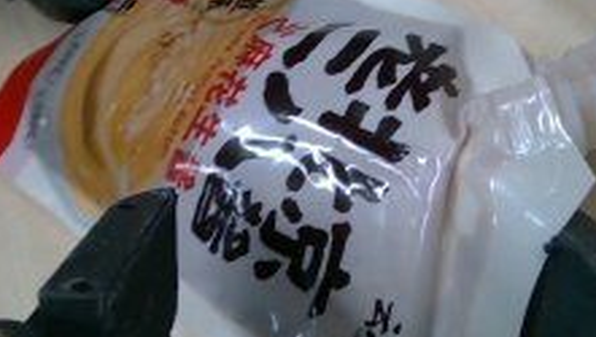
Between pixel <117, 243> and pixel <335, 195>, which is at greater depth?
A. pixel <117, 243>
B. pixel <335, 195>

B

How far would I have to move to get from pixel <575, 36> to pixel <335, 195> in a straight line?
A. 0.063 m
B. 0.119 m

A

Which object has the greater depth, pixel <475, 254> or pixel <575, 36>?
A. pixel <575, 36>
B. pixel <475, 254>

A

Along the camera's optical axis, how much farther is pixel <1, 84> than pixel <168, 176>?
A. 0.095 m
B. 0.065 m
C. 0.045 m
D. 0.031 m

B

